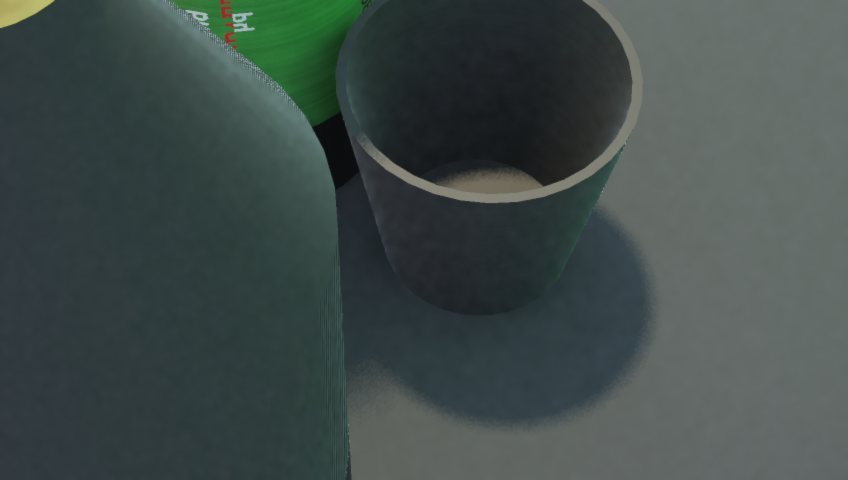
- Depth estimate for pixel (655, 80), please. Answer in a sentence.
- The camera's distance to pixel (655, 80) comes out to 0.571m.
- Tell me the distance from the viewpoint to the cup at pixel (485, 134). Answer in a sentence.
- The camera is separated from the cup at pixel (485, 134) by 0.537m.
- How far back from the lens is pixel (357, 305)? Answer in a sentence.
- Along the camera's viewing axis, pixel (357, 305) is 0.518m out.
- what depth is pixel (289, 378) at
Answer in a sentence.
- Along the camera's viewing axis, pixel (289, 378) is 0.247m out.
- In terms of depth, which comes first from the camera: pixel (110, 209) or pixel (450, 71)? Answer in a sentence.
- In the comparison between pixel (110, 209) and pixel (450, 71), the closer to the camera is pixel (110, 209).
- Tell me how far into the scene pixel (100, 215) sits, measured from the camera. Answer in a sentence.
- Looking through the camera, pixel (100, 215) is about 0.214m away.
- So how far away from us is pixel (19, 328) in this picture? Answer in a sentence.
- Along the camera's viewing axis, pixel (19, 328) is 0.218m out.
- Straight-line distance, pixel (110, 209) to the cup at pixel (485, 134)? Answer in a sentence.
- The distance of pixel (110, 209) from the cup at pixel (485, 134) is about 0.330m.
